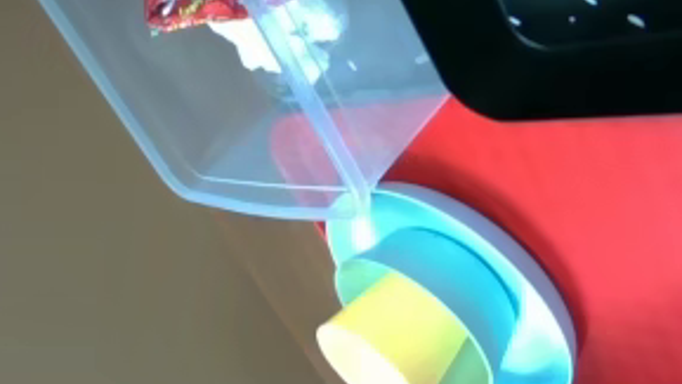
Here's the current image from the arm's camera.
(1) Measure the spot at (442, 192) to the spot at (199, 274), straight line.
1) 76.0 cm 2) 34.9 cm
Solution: 2
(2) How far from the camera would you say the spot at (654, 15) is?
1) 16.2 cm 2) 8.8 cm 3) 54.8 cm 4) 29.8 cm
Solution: 4
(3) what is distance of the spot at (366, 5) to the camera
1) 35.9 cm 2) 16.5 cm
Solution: 1
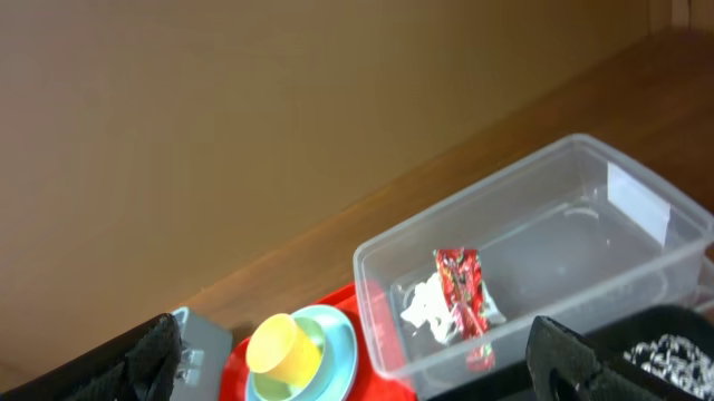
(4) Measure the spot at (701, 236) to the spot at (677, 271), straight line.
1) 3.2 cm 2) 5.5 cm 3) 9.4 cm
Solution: 1
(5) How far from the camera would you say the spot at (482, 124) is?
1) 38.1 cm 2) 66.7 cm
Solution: 2
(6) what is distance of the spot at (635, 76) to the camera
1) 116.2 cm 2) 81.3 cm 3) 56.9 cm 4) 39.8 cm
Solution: 3
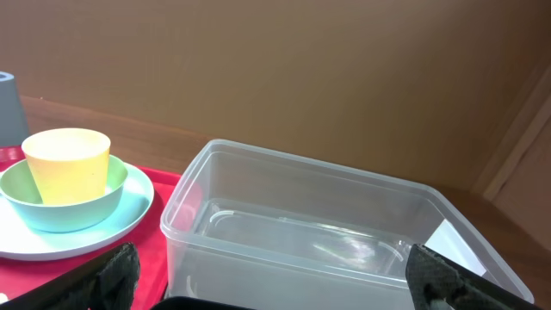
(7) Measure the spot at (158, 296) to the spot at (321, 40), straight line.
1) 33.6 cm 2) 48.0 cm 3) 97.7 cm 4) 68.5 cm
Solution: 2
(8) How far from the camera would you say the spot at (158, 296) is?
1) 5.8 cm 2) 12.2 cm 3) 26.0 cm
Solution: 3
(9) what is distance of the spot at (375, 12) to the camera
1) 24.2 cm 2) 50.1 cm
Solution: 2
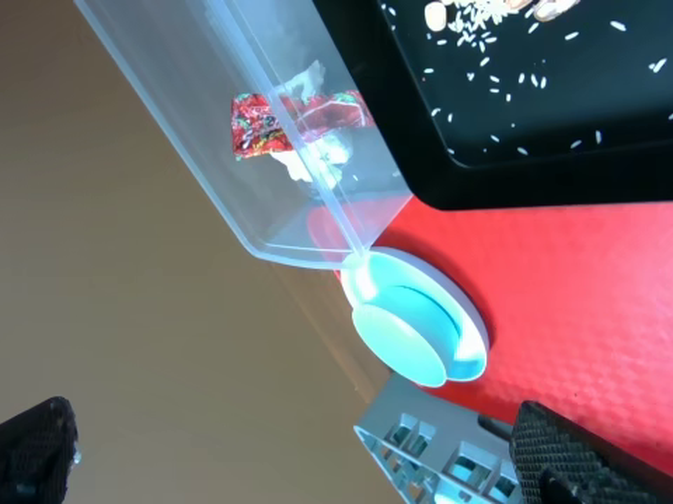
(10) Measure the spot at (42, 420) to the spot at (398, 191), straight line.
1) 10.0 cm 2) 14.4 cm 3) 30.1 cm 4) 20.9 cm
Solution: 3
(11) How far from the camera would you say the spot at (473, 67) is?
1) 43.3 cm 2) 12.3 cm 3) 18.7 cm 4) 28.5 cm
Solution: 4
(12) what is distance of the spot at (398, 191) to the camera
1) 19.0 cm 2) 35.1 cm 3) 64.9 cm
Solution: 2
